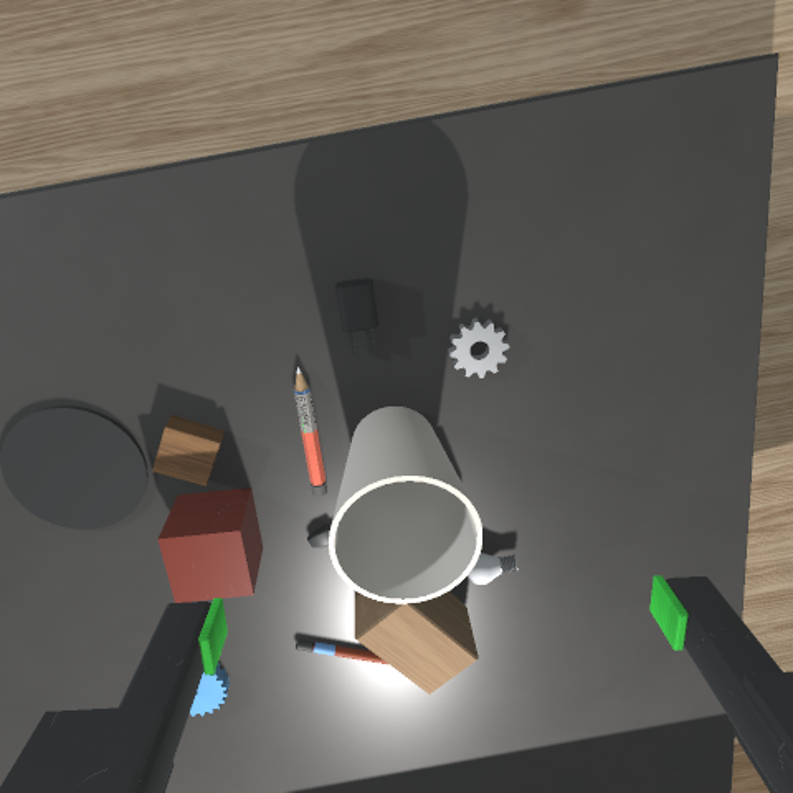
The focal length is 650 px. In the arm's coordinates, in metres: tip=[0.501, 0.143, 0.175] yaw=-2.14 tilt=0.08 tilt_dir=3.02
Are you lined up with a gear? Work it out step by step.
Gear: pixel (483, 359)
Where the gripper would land: (385, 301)
Error right in the image ~ 0.059 m
Error up in the image ~ -0.038 m
Image right, in the arm's axes = (cos(yaw), sin(yaw)) = (cos(-2.14), sin(-2.14)) = (-0.539, -0.842)
Image up, in the arm's axes = (-sin(yaw), cos(yaw)) = (0.842, -0.539)
Move = error right * image right + error up * image up = 0.059 * (-0.539, -0.842) + (-0.038) * (0.842, -0.539) = (-0.064, -0.029) m
Target = tip + move = (0.501, 0.143) + (-0.064, -0.029) = (0.437, 0.114) m
Distance to move = sqrt((-0.064)**2 + (-0.029)**2) = 0.070 m
Lined up (within 0.02 m)? 0.070 >= 0.02, so no
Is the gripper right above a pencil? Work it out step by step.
Pencil: pixel (309, 435)
Where the gripper would land: (385, 301)
Error right in the image ~ -0.053 m
Error up in the image ~ -0.083 m
Image right, in the arm's axes = (cos(yaw), sin(yaw)) = (cos(-2.14), sin(-2.14)) = (-0.539, -0.842)
Image up, in the arm's axes = (-sin(yaw), cos(yaw)) = (0.842, -0.539)
Move = error right * image right + error up * image up = -0.053 * (-0.539, -0.842) + (-0.083) * (0.842, -0.539) = (-0.041, 0.089) m
Target = tip + move = (0.501, 0.143) + (-0.041, 0.089) = (0.460, 0.232) m
Distance to move = sqrt((-0.041)**2 + 0.089**2) = 0.098 m
Lined up (within 0.02 m)? 0.098 >= 0.02, so no
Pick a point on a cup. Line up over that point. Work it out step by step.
Cup: pixel (403, 517)
Where the gripper would land: (385, 301)
Error right in the image ~ 0.003 m
Error up in the image ~ -0.127 m
Image right, in the arm's axes = (cos(yaw), sin(yaw)) = (cos(-2.14), sin(-2.14)) = (-0.539, -0.842)
Image up, in the arm's axes = (-sin(yaw), cos(yaw)) = (0.842, -0.539)
Move = error right * image right + error up * image up = 0.003 * (-0.539, -0.842) + (-0.127) * (0.842, -0.539) = (-0.109, 0.066) m
Target = tip + move = (0.501, 0.143) + (-0.109, 0.066) = (0.392, 0.209) m
Distance to move = sqrt((-0.109)**2 + 0.066**2) = 0.127 m
Lined up already (within 0.02 m)? 0.127 >= 0.02, so no
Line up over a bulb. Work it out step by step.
Bulb: pixel (491, 567)
Where the gripper would land: (385, 301)
Error right in the image ~ 0.064 m
Error up in the image ~ -0.192 m
Image right, in the arm's axes = (cos(yaw), sin(yaw)) = (cos(-2.14), sin(-2.14)) = (-0.539, -0.842)
Image up, in the arm's axes = (-sin(yaw), cos(yaw)) = (0.842, -0.539)
Move = error right * image right + error up * image up = 0.064 * (-0.539, -0.842) + (-0.192) * (0.842, -0.539) = (-0.196, 0.050) m
Target = tip + move = (0.501, 0.143) + (-0.196, 0.050) = (0.305, 0.193) m
Distance to move = sqrt((-0.196)**2 + 0.050**2) = 0.202 m
Lined up already (within 0.02 m)? 0.202 >= 0.02, so no
